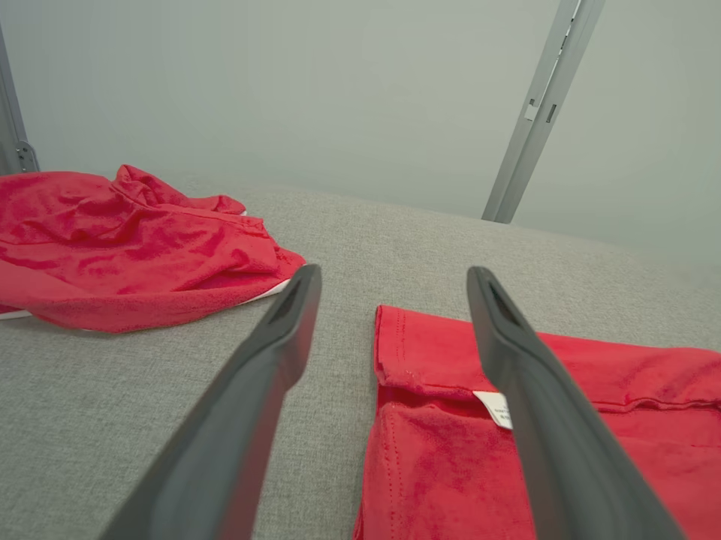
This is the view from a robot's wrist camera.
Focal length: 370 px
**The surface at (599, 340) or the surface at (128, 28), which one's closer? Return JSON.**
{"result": "surface at (599, 340)"}

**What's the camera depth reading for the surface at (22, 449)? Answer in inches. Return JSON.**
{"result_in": 7.0}

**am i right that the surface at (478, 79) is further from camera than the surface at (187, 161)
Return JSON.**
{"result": false}

